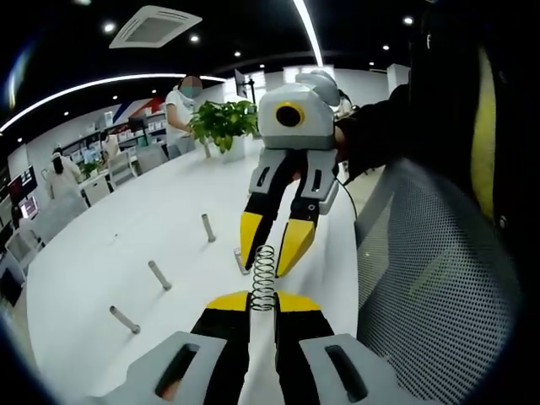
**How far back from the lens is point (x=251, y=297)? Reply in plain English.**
The range from the camera to point (x=251, y=297) is 0.109 metres.

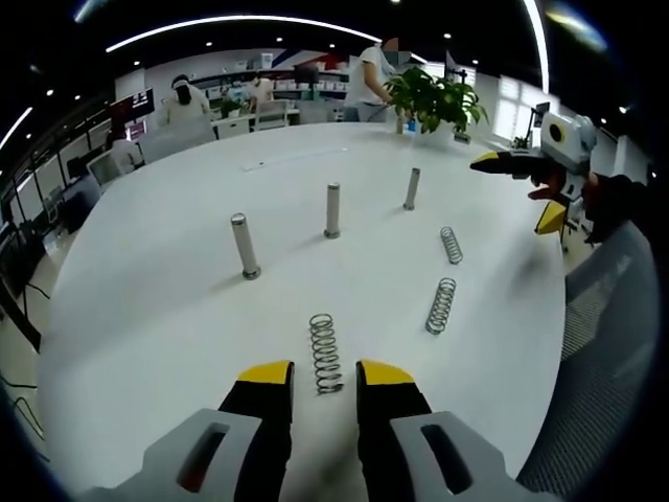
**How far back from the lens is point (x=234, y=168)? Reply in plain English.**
The range from the camera to point (x=234, y=168) is 0.421 metres.

